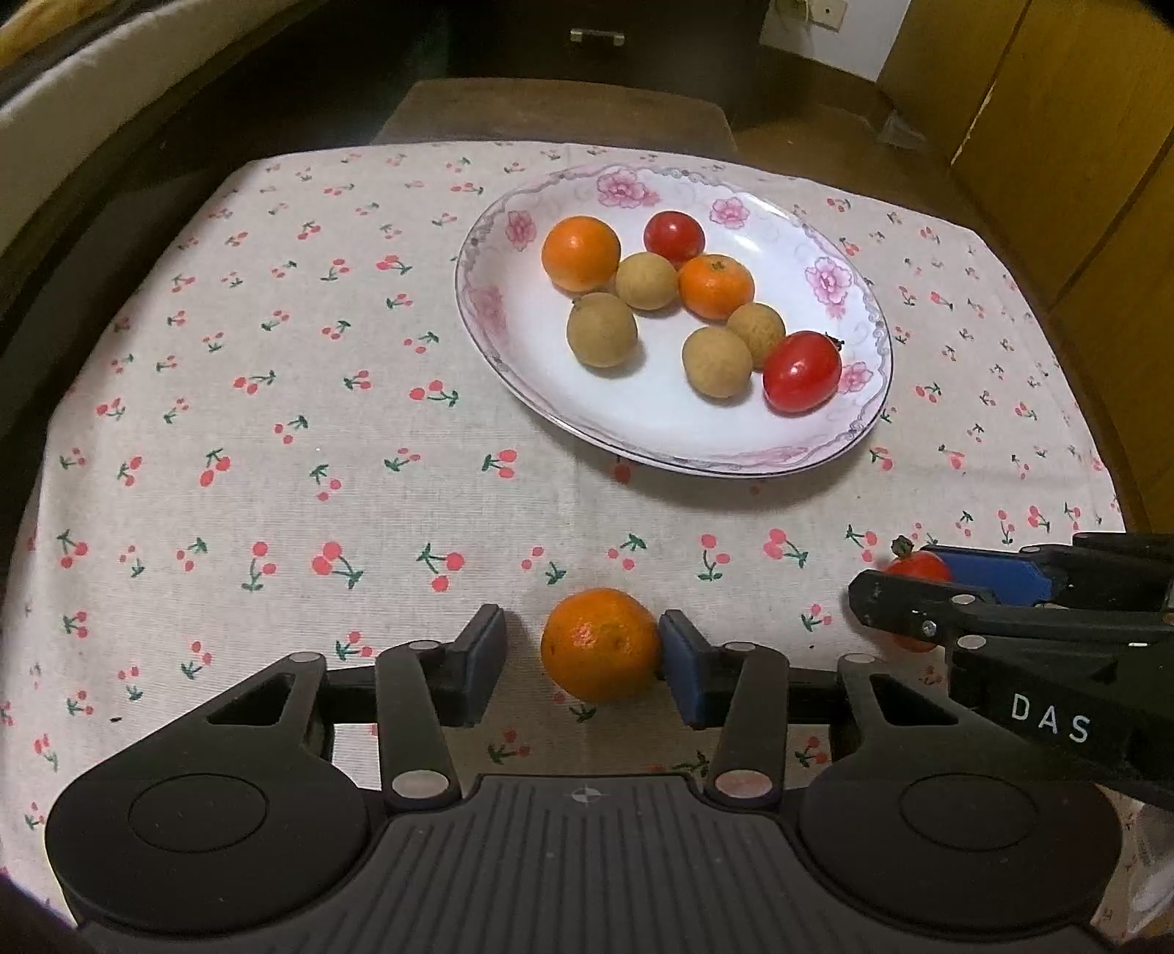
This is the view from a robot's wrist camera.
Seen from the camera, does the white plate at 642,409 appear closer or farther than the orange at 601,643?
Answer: farther
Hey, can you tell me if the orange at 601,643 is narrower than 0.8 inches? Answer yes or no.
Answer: No.
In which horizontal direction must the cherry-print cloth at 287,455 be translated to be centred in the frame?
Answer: right
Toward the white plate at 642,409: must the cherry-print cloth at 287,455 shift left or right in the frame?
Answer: right
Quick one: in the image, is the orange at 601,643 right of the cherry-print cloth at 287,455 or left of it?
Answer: right
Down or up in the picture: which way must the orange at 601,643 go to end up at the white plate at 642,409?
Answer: up
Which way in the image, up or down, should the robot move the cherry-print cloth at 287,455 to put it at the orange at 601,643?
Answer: down
